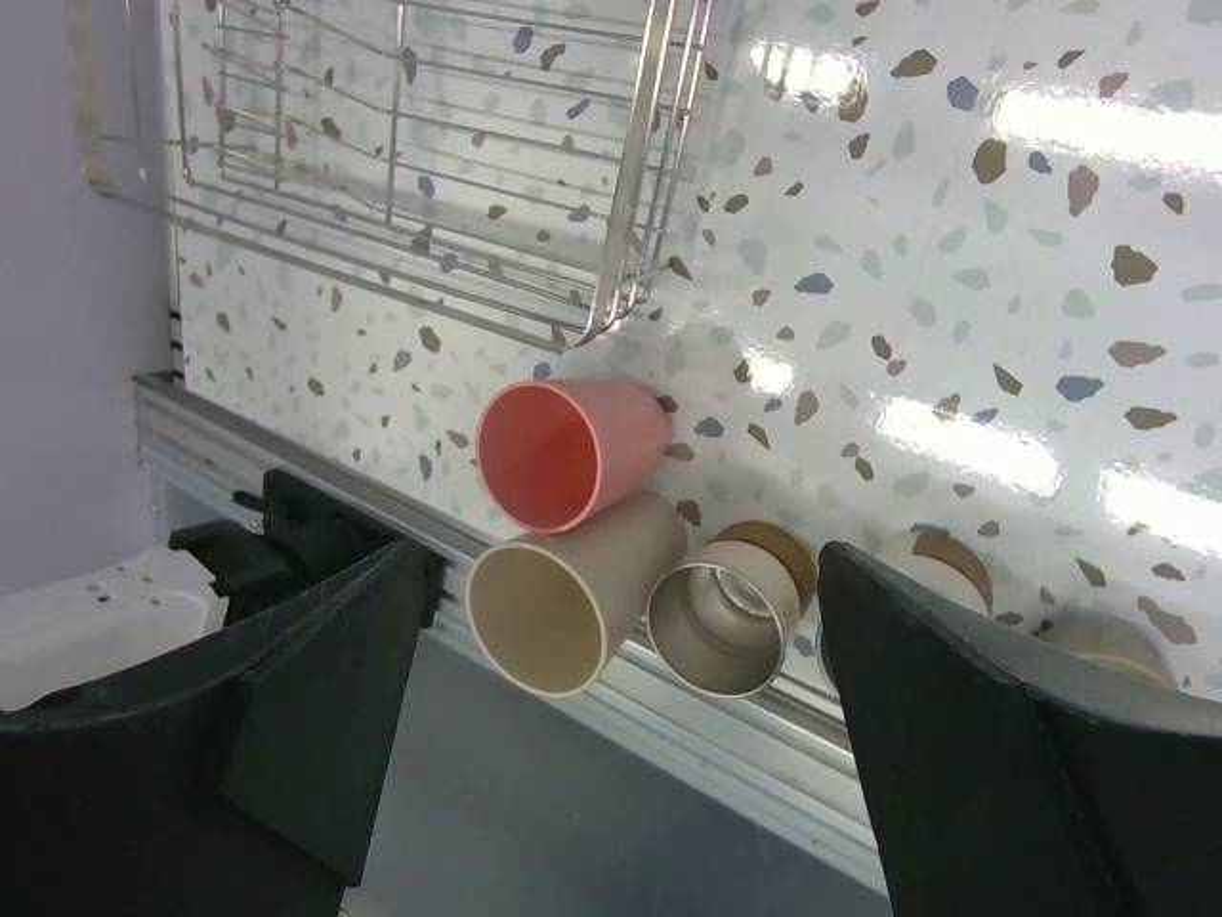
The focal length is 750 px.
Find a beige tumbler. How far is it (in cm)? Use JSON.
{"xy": [554, 600], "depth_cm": 43.5}
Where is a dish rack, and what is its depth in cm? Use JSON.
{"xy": [464, 161], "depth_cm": 47.6}
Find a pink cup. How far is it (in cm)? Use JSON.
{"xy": [566, 447], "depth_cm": 44.0}
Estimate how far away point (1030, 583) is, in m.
0.386
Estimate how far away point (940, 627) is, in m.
0.097
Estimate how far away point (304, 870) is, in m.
0.094
